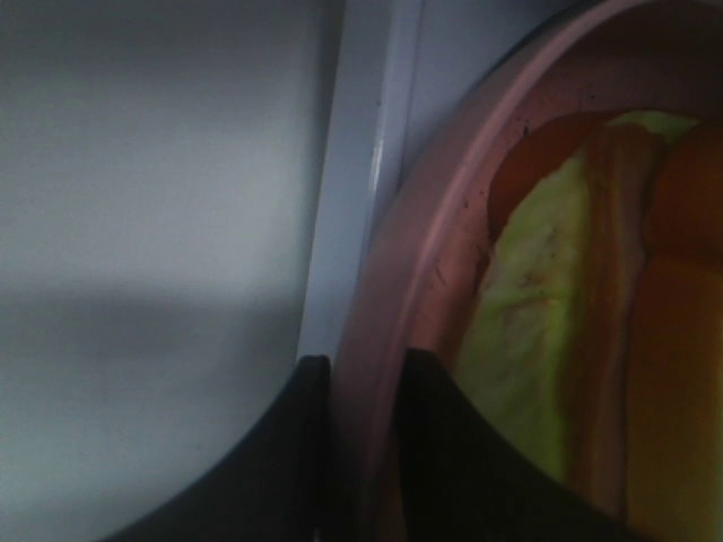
Depth-wise, of the spot at pixel (362, 492) and the spot at pixel (26, 431), the nearer is the spot at pixel (362, 492).
The photo places the spot at pixel (71, 356) at a depth of 14.7 cm.
In camera coordinates, the spot at pixel (391, 449) has a depth of 10.0 cm.
From where the picture was taken, the spot at pixel (562, 291) is about 13.7 cm away.
Going straight from the spot at pixel (71, 356) to the spot at pixel (676, 130) covers 16.8 cm.
The spot at pixel (116, 149) has a depth from the camera of 14.9 cm.
